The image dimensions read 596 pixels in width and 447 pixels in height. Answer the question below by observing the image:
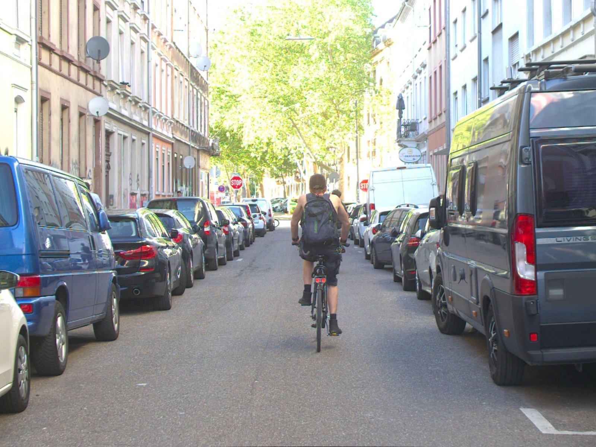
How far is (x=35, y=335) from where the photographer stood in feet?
31.5

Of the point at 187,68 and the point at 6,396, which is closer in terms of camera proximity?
the point at 6,396

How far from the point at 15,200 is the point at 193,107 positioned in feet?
176

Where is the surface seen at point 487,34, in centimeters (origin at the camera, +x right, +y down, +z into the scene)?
(623, -618, 4196)

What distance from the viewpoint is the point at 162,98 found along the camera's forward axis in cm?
5051

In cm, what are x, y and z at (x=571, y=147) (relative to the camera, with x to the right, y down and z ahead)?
(201, -56, 933)

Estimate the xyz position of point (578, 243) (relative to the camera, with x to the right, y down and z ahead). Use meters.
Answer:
(2.06, 0.14, 9.33)

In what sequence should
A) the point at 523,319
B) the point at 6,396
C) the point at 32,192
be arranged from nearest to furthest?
the point at 6,396
the point at 523,319
the point at 32,192

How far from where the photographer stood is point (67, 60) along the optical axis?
3214 centimetres

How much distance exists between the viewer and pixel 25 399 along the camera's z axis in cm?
918

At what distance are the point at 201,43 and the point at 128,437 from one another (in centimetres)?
5981

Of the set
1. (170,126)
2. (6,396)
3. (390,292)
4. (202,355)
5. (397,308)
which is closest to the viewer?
(6,396)

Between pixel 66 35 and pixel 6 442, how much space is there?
2483 centimetres

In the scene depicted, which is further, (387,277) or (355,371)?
(387,277)

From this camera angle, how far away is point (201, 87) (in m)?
67.1

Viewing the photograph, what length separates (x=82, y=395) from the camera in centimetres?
1030

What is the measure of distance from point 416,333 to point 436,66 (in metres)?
47.9

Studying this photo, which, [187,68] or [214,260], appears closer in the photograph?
[214,260]

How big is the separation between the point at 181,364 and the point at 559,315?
13.9ft

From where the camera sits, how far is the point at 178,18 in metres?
56.8

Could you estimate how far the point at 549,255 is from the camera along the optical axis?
30.6 ft

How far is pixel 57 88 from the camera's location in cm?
3085

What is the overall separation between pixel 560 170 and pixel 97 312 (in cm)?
536
